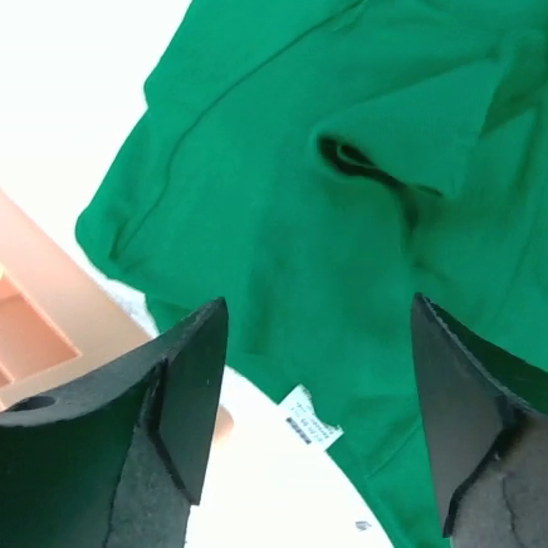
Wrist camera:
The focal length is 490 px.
Measure how far the white care label at pixel (314,434) is from the gripper's fingertips. (in centimeters) Leave out the unit. Answer: 12.0
How far does the arm still need to advance before the fingertips are even with the green t-shirt at pixel (471,126) (centimeters)? Leave out the unit. Answer: 6.0
If the jaws kept going straight ahead, would they pass within 3 centimetres of the green t-shirt at pixel (471,126)? Yes or no? Answer: No.
